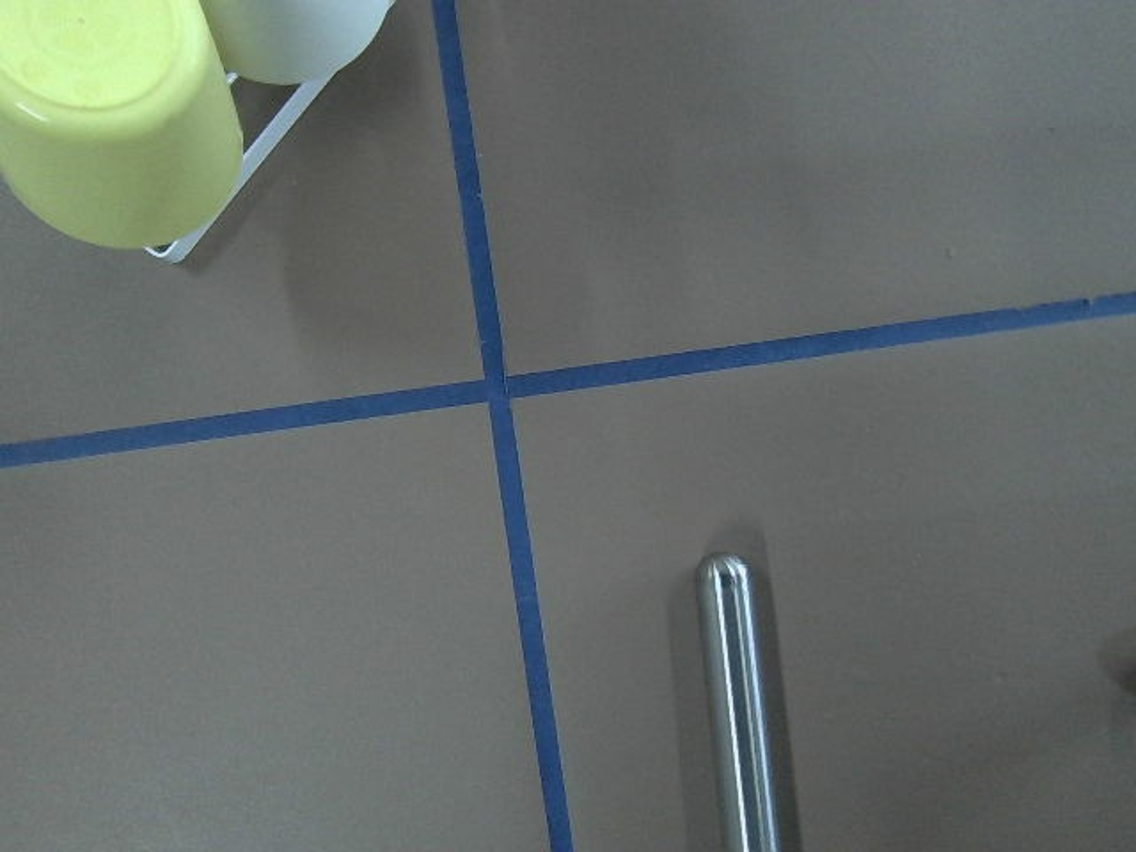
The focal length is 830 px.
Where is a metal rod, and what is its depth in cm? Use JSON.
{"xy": [723, 575], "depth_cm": 35.1}
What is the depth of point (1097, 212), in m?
0.365
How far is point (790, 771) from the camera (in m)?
0.369
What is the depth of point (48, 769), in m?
0.357
